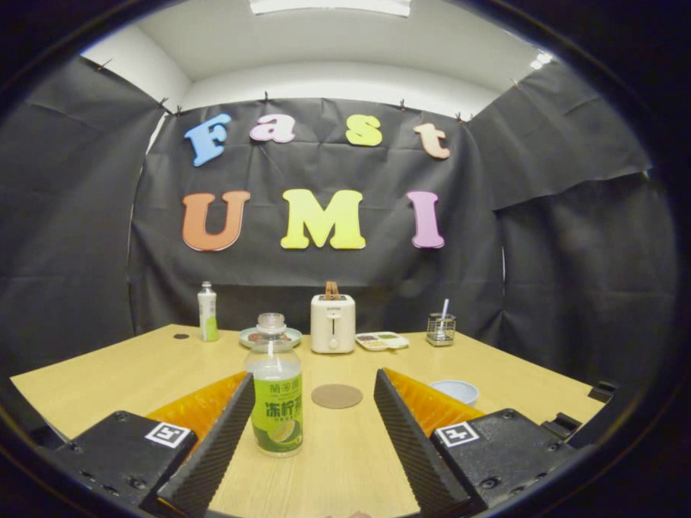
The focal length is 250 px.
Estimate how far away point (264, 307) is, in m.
0.967
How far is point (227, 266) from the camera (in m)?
0.972
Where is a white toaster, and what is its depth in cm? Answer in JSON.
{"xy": [332, 323], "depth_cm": 66.9}
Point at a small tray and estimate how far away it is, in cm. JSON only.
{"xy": [382, 341], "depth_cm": 74.8}
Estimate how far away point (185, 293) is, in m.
0.952
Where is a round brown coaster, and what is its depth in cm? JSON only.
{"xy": [337, 396], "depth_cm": 40.7}
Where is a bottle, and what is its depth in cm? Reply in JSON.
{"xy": [276, 393], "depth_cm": 20.1}
